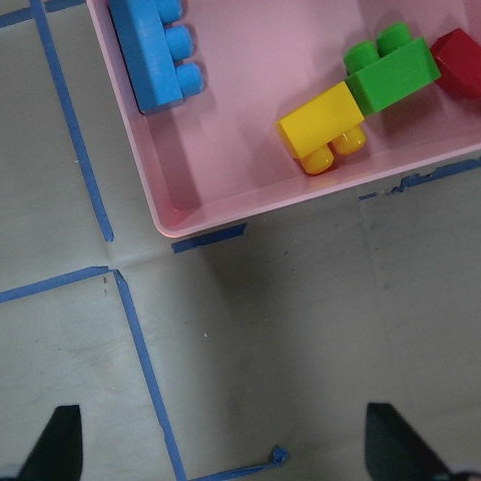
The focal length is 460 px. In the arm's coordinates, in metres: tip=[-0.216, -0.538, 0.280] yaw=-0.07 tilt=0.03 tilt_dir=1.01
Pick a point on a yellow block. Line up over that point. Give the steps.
Yellow block: pixel (331, 114)
Going straight down, the gripper lands at: (201, 275)
Error right in the picture: about 0.111 m
Error up in the picture: about 0.141 m
Picture right, in the arm's axes = (cos(yaw), sin(yaw)) = (cos(-0.07), sin(-0.07)) = (0.998, -0.070)
Picture up, in the arm's axes = (-sin(yaw), cos(yaw)) = (0.070, 0.998)
Move = error right * picture right + error up * picture up = 0.111 * (0.998, -0.070) + 0.141 * (0.070, 0.998) = (0.121, 0.133) m
New position = tip + move = (-0.216, -0.538) + (0.121, 0.133) = (-0.095, -0.405) m
Length of the move = sqrt(0.121^2 + 0.133^2) = 0.180 m
Lined up before the move (within 0.02 m)? 0.180 >= 0.02, so no
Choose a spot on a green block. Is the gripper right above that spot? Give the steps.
Green block: pixel (384, 75)
Going straight down, the gripper lands at: (201, 275)
Error right in the picture: about 0.155 m
Error up in the picture: about 0.172 m
Picture right, in the arm's axes = (cos(yaw), sin(yaw)) = (cos(-0.07), sin(-0.07)) = (0.998, -0.070)
Picture up, in the arm's axes = (-sin(yaw), cos(yaw)) = (0.070, 0.998)
Move = error right * picture right + error up * picture up = 0.155 * (0.998, -0.070) + 0.172 * (0.070, 0.998) = (0.167, 0.161) m
New position = tip + move = (-0.216, -0.538) + (0.167, 0.161) = (-0.049, -0.377) m
Length of the move = sqrt(0.167^2 + 0.161^2) = 0.232 m
Lined up (within 0.02 m)? 0.232 >= 0.02, so no
